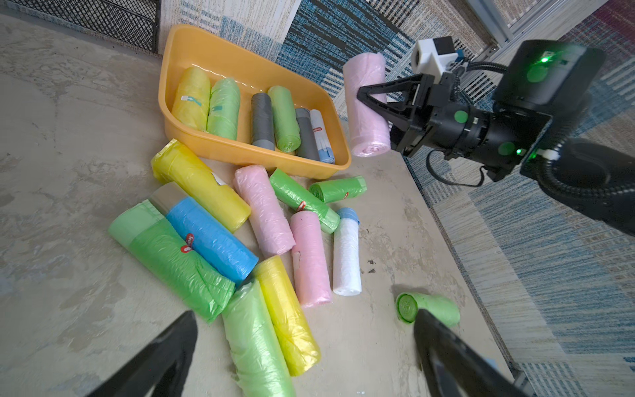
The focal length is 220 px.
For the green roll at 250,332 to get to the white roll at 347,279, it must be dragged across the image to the right.
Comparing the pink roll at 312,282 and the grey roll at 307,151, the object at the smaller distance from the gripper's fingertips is the pink roll.
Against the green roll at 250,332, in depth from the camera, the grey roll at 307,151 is farther.
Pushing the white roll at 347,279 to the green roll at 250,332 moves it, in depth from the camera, closer
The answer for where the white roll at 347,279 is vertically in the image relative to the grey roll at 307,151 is down.
